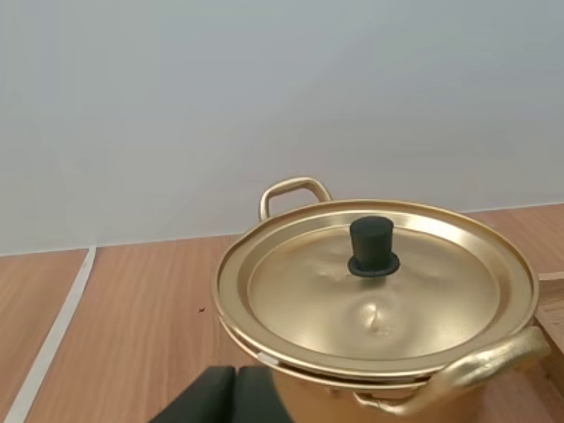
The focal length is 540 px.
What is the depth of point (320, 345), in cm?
24.8
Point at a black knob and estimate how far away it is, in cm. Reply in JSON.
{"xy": [372, 258], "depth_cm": 27.6}
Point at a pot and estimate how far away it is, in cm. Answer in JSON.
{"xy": [384, 309], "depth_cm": 26.0}
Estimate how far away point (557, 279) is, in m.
0.359
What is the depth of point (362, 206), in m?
0.359
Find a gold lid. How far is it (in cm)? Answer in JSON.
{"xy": [460, 293], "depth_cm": 27.0}
